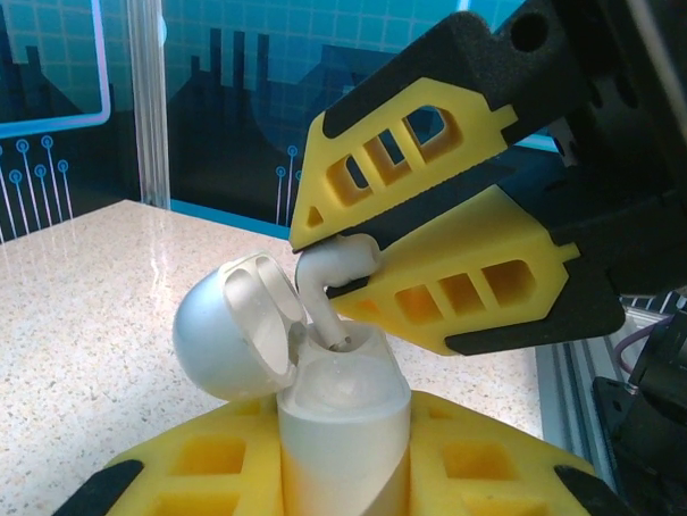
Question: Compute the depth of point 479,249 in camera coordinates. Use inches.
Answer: Point 479,249 sits 3.7 in from the camera.

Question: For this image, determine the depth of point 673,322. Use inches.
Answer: Seen from the camera, point 673,322 lies at a depth of 12.3 in.

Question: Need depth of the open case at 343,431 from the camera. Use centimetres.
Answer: In camera coordinates, the open case at 343,431 has a depth of 6.0 cm.

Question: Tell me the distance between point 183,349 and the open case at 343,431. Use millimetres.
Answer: Measured in 3D, the distance from point 183,349 to the open case at 343,431 is 25 mm.

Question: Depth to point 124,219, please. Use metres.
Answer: From the lens, point 124,219 is about 0.714 m away.

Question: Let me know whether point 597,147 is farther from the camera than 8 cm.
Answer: yes

